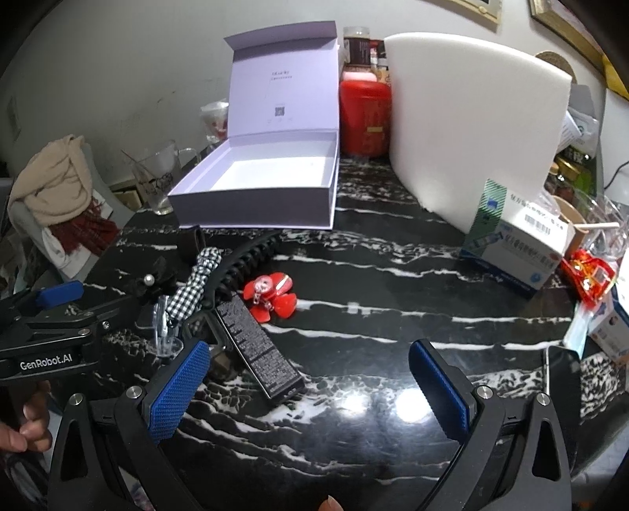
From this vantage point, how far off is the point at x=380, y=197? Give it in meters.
~0.336 meters
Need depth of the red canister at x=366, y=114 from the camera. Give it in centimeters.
~36.1 centimeters
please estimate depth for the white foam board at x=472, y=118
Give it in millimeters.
~181 millimeters
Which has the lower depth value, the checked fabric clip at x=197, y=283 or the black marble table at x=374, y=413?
the black marble table
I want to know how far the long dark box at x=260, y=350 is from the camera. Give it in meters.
~0.164 meters
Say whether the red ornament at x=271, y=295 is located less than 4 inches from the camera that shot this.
no
